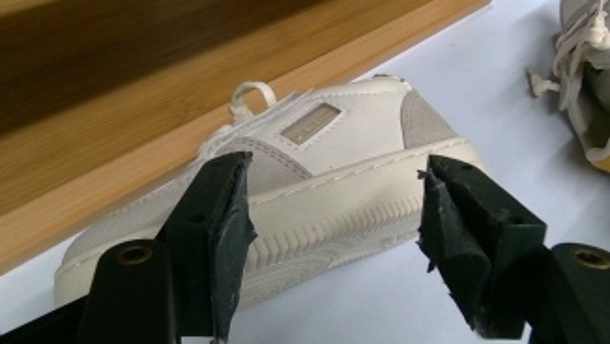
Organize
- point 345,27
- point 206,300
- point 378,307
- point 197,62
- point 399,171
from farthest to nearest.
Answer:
point 345,27
point 197,62
point 378,307
point 399,171
point 206,300

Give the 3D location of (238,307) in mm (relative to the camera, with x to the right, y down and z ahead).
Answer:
(-27, 56, 167)

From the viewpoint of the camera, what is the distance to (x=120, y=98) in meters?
0.215

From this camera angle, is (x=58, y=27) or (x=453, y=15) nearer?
(x=58, y=27)

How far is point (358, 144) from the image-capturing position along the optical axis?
15.3cm

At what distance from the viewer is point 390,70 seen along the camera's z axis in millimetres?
260

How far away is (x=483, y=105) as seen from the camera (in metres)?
0.252

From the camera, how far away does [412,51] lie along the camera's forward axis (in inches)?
10.73

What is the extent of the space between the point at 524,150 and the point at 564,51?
0.069 meters

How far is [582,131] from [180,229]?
0.827ft

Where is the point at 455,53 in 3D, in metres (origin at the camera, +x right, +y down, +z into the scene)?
(0.103, -0.081, 0.277)

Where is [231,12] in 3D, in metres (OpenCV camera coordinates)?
(-0.049, -0.105, 0.265)

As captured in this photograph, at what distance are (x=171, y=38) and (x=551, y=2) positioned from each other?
29.7 centimetres

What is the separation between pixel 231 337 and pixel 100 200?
0.082m

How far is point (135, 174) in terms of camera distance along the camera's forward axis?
7.34 inches

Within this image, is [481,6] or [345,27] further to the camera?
[481,6]

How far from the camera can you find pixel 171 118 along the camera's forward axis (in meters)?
0.212

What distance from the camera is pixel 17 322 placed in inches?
6.16

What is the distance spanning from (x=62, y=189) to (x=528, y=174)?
0.776ft

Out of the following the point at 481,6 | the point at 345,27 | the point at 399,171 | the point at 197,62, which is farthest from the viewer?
the point at 481,6

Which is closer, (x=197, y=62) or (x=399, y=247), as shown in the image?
(x=399, y=247)

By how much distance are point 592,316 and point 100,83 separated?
23.3 centimetres

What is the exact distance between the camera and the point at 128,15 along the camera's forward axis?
25.1 cm
